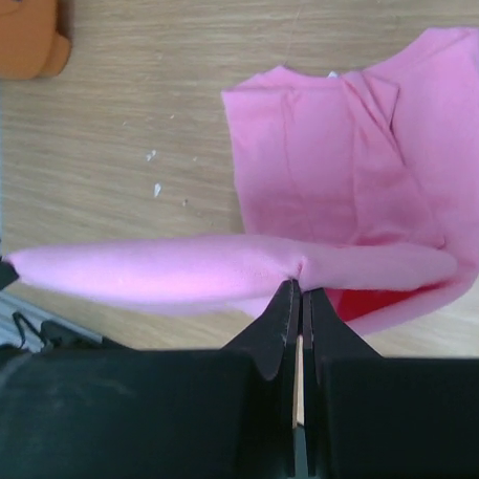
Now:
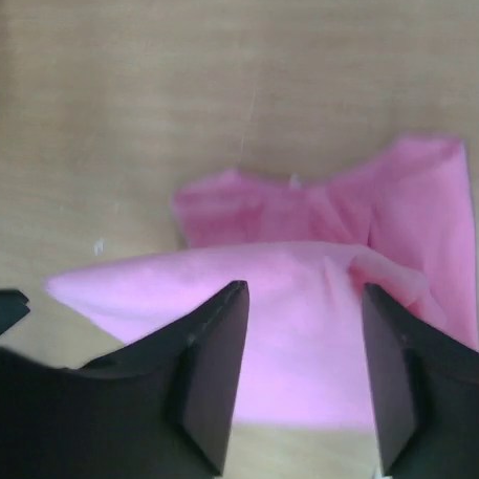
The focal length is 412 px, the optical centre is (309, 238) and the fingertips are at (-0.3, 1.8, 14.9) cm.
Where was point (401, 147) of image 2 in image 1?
[427, 34]
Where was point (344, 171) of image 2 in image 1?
[375, 59]
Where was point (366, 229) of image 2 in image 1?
[390, 108]
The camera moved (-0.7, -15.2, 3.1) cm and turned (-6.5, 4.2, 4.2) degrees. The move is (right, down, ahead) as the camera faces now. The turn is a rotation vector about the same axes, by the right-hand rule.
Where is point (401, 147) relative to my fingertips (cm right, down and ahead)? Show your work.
Match in image 1: (427, 34)
Lens distortion: small
Corrected for the turn = (427, 34) rotated by (6.5, -4.2, -4.2) degrees = (384, -31)
Parallax in y = -31 − 147 = -178 px
Pixels from centre = -31 − 238 = -269 px
Depth = (focal length × move down − pixels from centre × move ahead) ÷ parallax = (412 × (-15.2) − (-269) × 3.1) ÷ (-178) = (-6262.4 − (-833.9)) ÷ (-178) = -5428.5 ÷ (-178) = 30.5 cm
Right of the camera = (x − centre x) × depth ÷ focal length = (401 − 309) × 30.5 ÷ 412 = 6.8 cm
Down from the camera = (y − centre y) × depth ÷ focal length = (147 − 238) × 30.5 ÷ 412 = -6.7 cm
Offset = (right, down, depth) − fingertips = (6.8, -6.7, 30.5) − (-0.3, 1.8, 14.9) = (7.1, -8.5, 15.6) cm
Between the fingers? no
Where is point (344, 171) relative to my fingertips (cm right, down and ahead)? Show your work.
Match in image 1: (375, 59)
Lens distortion: small
Corrected for the turn = (375, 59) rotated by (6.5, -4.2, -4.2) degrees = (332, -1)
Parallax in y = -1 − 171 = -172 px
Pixels from centre = -1 − 238 = -239 px
Depth = (focal length × move down − pixels from centre × move ahead) ÷ parallax = (412 × (-15.2) − (-239) × 3.1) ÷ (-172) = (-6262.4 − (-740.9)) ÷ (-172) = -5521.5 ÷ (-172) = 32.1 cm
Right of the camera = (x − centre x) × depth ÷ focal length = (344 − 309) × 32.1 ÷ 412 = 2.7 cm
Down from the camera = (y − centre y) × depth ÷ focal length = (171 − 238) × 32.1 ÷ 412 = -5.2 cm
Offset = (right, down, depth) − fingertips = (2.7, -5.2, 32.1) − (-0.3, 1.8, 14.9) = (3.0, -7.0, 17.2) cm
Between the fingers? no
